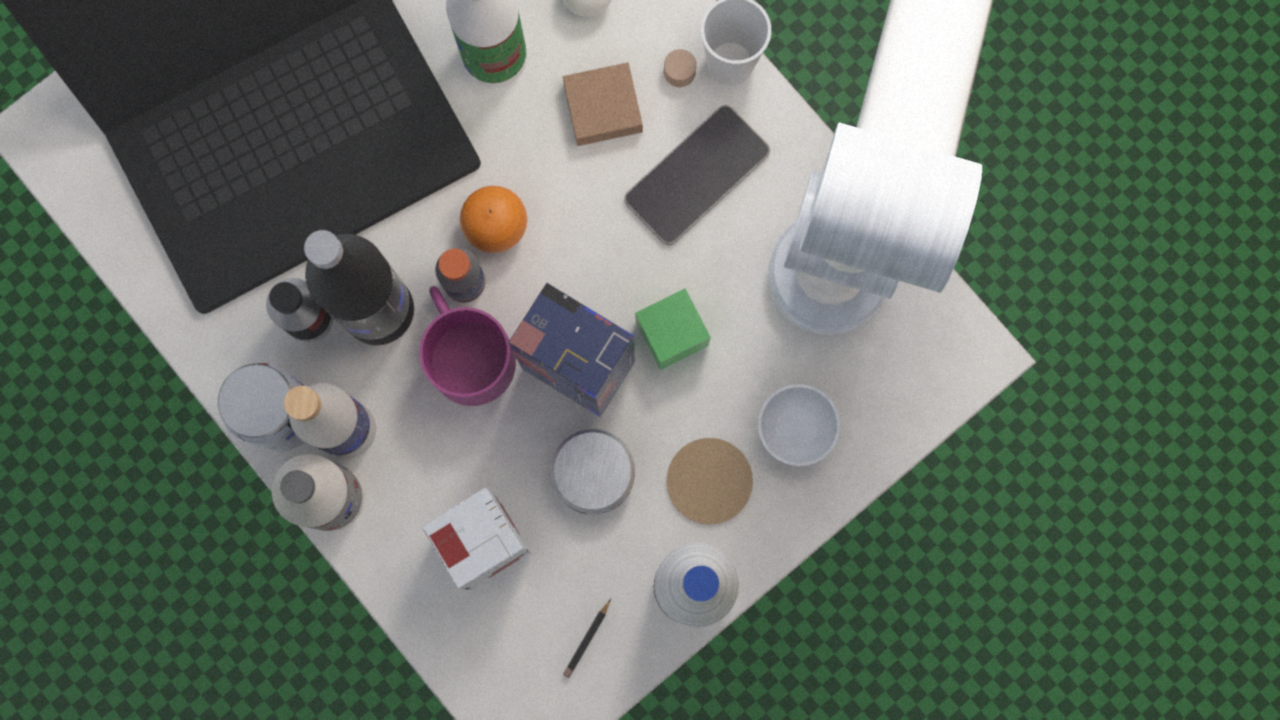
> Camera-wise, the point at (497, 573) or the point at (397, 666), which is closer?
The point at (497, 573).
> The phone near (697, 175) or the point at (1011, 389): which one is farther away from the camera?
The point at (1011, 389).
> In this picture, how far from the camera is the cylinder near (680, 68), in m?
1.72 m.
> checking depth order, the bottle near (330, 420) or the point at (217, 433) nearer the camera?
The bottle near (330, 420).
> the depth at the laptop near (255, 122), in m?
1.72 m.
> Let me know whether the point at (290, 328) is farther from the camera than 4 m. (Y/N)
N.
> If I'm looking through this camera, how far away is the point at (41, 43), in m?
1.61 m.
> Would you say the point at (410, 314) lies more than 4.2 m from where the camera is? (Y/N)
N.
